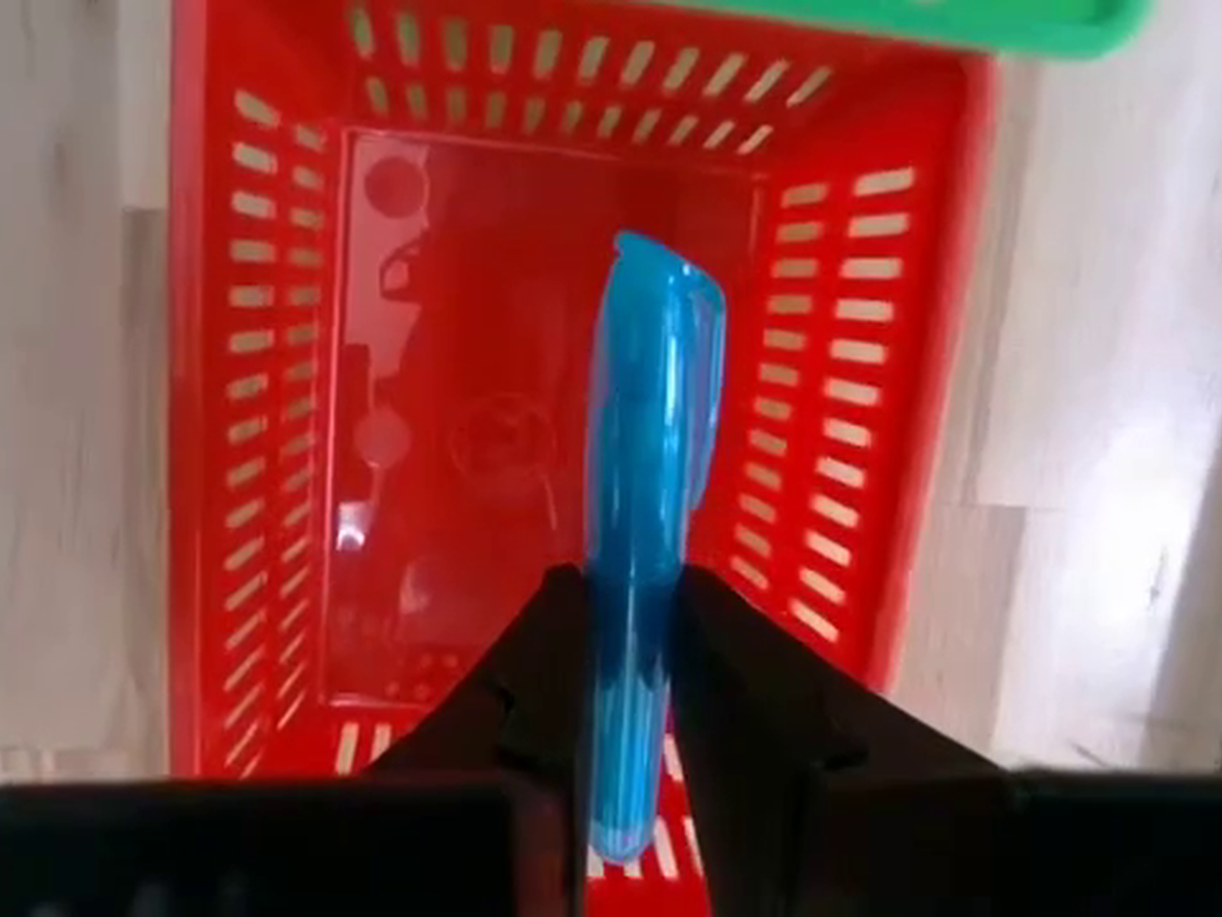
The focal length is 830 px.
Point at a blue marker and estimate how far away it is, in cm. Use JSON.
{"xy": [658, 347], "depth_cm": 8.7}
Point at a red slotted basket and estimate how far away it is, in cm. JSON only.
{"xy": [431, 143], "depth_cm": 16.1}
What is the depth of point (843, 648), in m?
0.146
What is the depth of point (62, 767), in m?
0.185
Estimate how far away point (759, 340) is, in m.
0.173
